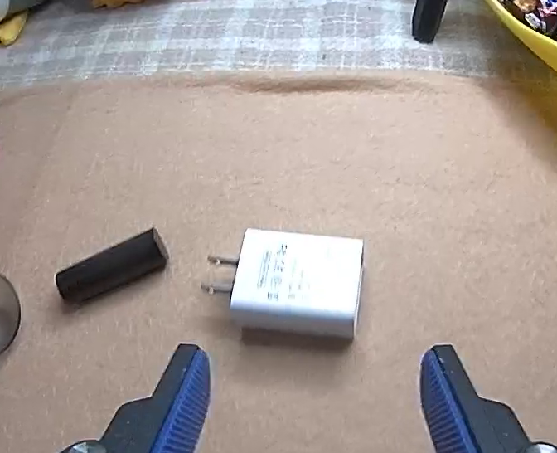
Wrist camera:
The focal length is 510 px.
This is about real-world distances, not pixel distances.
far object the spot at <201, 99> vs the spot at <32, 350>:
The spot at <201, 99>.
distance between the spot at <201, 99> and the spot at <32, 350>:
6.2 inches.
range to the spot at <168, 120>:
10.7 inches.
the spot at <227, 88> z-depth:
10.9 inches.
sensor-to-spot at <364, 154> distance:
9.5 inches.
